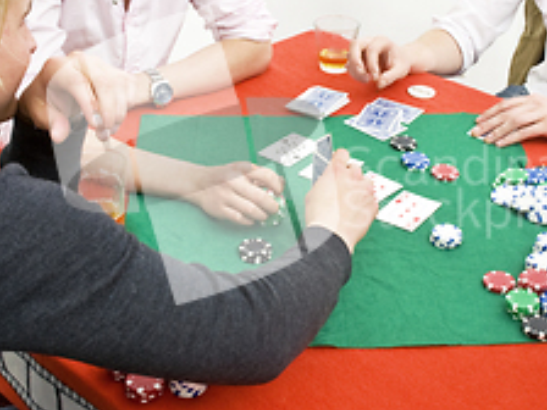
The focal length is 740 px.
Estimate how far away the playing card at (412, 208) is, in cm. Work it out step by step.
Edge pixels: (376, 217), (441, 205)
Real size: about 12.7 cm
Apparent size = sqrt((441 - 376)^2 + (217 - 205)^2) = 66 px
Distance = focal length * real size / apparent size = 740 * 12.7 / 66 = 142.4 cm
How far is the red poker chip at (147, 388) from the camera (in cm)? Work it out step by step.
Edge pixels: (124, 381), (166, 388)
Real size: about 5.8 cm
Apparent size = sqrt((166 - 124)^2 + (388 - 381)^2) = 43 px
Distance = focal length * real size / apparent size = 740 * 5.8 / 43 = 99.8 cm
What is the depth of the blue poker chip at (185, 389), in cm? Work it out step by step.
Edge pixels: (168, 385), (207, 389)
Real size: about 5.3 cm
Apparent size = sqrt((207 - 168)^2 + (389 - 385)^2) = 39 px
Distance = focal length * real size / apparent size = 740 * 5.3 / 39 = 100.6 cm
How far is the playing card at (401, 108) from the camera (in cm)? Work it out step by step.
Edge pixels: (368, 103), (418, 117)
Real size: about 12.6 cm
Apparent size = sqrt((418 - 368)^2 + (117 - 103)^2) = 52 px
Distance = focal length * real size / apparent size = 740 * 12.6 / 52 = 179.3 cm
